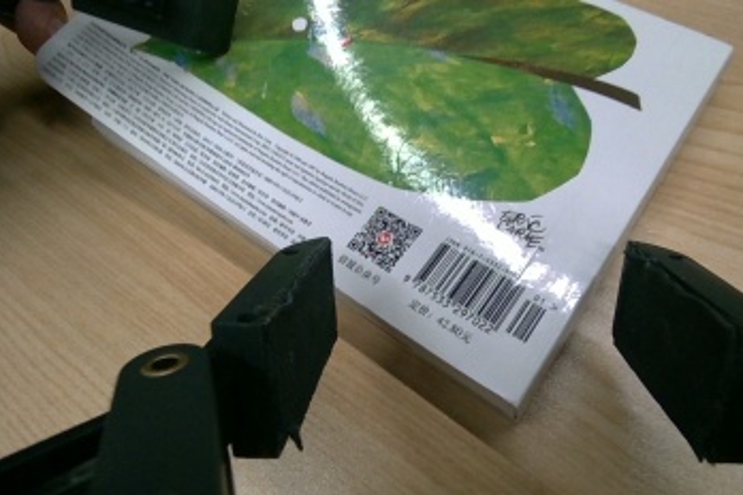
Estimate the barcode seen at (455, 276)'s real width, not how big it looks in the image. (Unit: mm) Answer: Looks like 12 mm.
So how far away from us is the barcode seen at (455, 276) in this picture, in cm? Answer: 11.6 cm, roughly.
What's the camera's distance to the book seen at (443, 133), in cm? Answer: Maybe 13.5 cm.
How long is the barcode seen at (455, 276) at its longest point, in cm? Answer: Estimated 2.3 cm.
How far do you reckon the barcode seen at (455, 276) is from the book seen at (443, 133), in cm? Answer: Roughly 4.5 cm in a straight line.
